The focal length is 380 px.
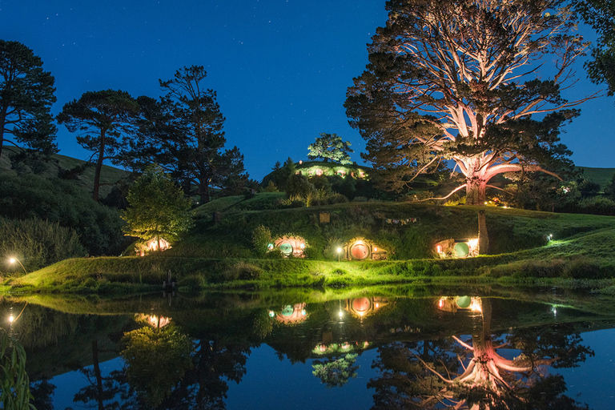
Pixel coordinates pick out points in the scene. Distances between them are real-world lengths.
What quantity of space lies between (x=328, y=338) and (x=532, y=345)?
3.62 metres

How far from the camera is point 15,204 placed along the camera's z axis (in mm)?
33562

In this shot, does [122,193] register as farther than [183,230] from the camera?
Yes

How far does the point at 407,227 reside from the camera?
1164 inches

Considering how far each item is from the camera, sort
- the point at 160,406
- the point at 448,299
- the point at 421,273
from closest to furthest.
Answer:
1. the point at 160,406
2. the point at 448,299
3. the point at 421,273

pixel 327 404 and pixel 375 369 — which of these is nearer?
pixel 327 404

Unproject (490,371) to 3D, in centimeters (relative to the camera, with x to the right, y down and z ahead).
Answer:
(254, 232, 523)

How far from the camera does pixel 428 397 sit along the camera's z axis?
450 cm

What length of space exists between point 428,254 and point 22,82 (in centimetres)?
4015

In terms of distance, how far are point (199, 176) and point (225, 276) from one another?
2945cm

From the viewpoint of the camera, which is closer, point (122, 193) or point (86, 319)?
point (86, 319)

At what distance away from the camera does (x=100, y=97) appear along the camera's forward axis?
1597 inches

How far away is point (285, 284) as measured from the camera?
20422 mm

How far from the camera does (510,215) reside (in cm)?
3017

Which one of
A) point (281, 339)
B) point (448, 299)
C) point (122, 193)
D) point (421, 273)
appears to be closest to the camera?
point (281, 339)

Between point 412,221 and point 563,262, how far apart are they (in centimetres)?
1244

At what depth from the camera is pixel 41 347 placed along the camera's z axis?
7895 mm

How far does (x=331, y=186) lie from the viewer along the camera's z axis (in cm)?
5719

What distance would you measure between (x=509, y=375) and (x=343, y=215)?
25.7m

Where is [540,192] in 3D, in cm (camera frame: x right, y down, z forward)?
(2032, -108, 3294)

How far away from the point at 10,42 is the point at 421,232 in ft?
135

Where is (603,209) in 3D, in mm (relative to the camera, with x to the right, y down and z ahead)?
(27320, 407, 34812)

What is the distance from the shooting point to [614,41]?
15648 millimetres
